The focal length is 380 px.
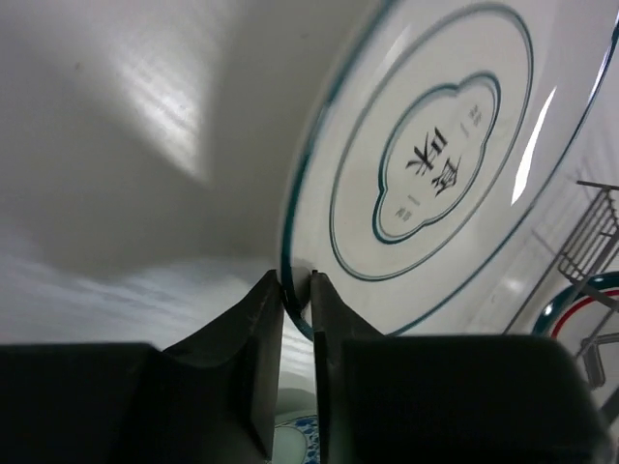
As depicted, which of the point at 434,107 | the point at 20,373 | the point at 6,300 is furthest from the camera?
the point at 434,107

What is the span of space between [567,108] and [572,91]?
0.01m

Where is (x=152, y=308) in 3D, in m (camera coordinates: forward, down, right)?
(0.135, 0.027, -0.058)

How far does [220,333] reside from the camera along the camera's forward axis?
0.09 metres

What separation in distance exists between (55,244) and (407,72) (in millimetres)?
135

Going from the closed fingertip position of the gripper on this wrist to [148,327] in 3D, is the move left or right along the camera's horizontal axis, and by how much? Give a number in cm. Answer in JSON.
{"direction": "left", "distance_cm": 5.4}

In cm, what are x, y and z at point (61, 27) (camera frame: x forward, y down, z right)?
(8.5, -4.7, -5.7)

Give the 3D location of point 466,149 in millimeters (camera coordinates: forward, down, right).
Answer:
(199, -44, 81)

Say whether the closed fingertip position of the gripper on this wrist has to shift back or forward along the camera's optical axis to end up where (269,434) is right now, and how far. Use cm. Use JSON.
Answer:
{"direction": "back", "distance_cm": 5.1}

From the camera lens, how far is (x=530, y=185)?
0.884 ft

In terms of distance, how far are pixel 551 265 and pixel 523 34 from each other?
28.0cm

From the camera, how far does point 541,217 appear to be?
1.018 feet

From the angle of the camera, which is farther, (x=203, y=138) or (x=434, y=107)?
(x=434, y=107)

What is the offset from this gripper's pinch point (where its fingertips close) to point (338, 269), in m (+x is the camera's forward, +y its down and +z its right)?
(0.033, -0.001, 0.019)

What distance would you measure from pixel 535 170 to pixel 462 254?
7.9 cm

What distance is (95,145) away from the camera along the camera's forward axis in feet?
0.33

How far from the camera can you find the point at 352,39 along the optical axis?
12.9 cm

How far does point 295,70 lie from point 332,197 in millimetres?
53

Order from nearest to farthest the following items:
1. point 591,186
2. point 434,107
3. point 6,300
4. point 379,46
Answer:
point 6,300 < point 379,46 < point 434,107 < point 591,186

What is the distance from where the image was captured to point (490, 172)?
0.23m

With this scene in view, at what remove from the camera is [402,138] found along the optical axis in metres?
0.16

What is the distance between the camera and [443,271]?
0.25 m

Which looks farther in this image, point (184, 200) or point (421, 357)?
point (184, 200)

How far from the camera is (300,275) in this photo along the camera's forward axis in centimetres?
15.6

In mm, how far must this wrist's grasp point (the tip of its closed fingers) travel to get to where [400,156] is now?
73
